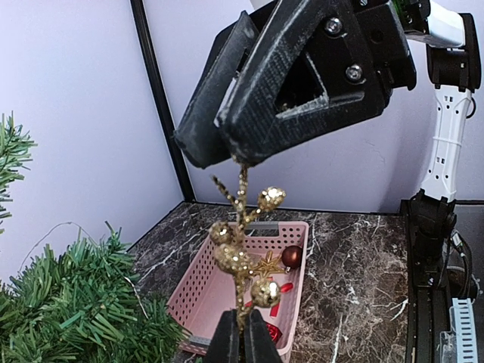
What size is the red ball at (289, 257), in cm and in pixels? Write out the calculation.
Real size ~ 3.9 cm
Opposite edges: (281, 257), (301, 257)
Size in the image = 301 - 281 = 20 px
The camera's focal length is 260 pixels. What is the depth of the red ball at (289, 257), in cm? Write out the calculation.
Depth = focal length * real size / size in the image = 260 * 3.9 / 20 = 50.7 cm
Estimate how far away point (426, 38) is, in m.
0.184
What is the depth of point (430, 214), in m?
0.359
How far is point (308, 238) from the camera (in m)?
0.589
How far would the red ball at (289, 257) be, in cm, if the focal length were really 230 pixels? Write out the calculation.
Depth = focal length * real size / size in the image = 230 * 3.9 / 20 = 44.9 cm
